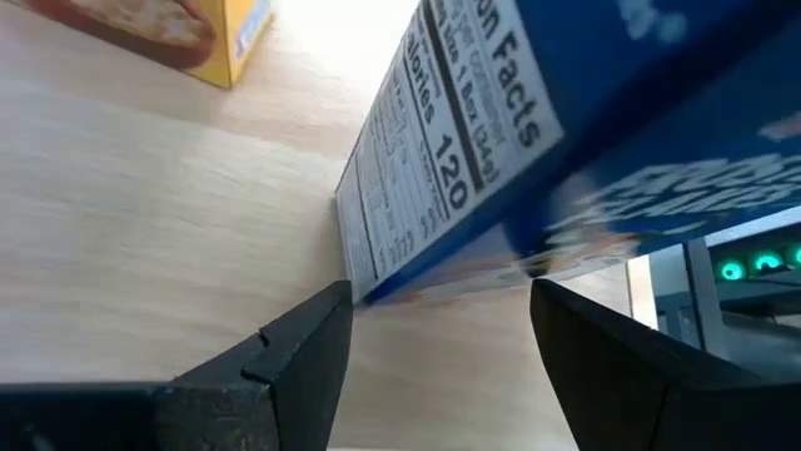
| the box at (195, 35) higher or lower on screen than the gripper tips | higher |
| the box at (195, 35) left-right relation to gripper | left |
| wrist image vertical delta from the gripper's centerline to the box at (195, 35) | up: 3 inches |
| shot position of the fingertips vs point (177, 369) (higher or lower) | higher |
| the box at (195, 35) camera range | 5 inches |
